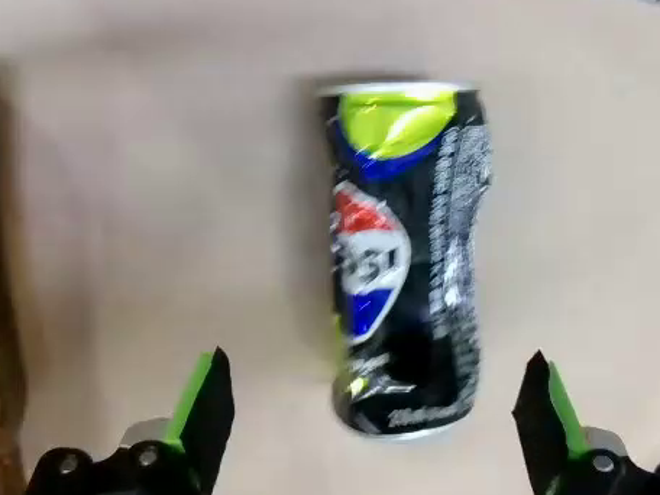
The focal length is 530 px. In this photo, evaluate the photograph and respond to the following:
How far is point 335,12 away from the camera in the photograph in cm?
16.8

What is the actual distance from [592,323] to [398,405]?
123mm

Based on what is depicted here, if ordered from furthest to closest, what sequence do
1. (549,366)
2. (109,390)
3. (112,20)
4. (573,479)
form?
(109,390) → (112,20) → (549,366) → (573,479)

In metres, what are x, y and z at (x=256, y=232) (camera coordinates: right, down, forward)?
(-0.025, -0.005, 0.179)

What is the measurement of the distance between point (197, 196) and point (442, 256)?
0.082 metres

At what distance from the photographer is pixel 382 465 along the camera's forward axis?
21.4cm

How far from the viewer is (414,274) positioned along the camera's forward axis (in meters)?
0.147

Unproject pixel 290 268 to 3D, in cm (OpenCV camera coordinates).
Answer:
(-1.4, 0.7, 18.5)

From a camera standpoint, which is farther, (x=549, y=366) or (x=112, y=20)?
(x=112, y=20)

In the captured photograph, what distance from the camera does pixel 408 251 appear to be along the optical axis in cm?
14.6

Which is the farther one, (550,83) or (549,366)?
(550,83)

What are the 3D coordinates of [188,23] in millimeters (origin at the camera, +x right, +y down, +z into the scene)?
(-47, -74, 158)

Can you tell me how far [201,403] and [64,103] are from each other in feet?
0.356

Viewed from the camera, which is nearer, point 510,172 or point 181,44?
point 181,44

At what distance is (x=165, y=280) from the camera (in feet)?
0.576

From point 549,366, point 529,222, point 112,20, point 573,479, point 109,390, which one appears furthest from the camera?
point 529,222

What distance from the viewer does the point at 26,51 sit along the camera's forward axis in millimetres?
147

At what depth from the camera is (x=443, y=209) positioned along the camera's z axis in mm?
145

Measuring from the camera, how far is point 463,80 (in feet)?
0.601

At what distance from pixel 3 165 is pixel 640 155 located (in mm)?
260

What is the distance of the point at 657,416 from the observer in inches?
9.98

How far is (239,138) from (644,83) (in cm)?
18.1

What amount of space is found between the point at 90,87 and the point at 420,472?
8.07 inches
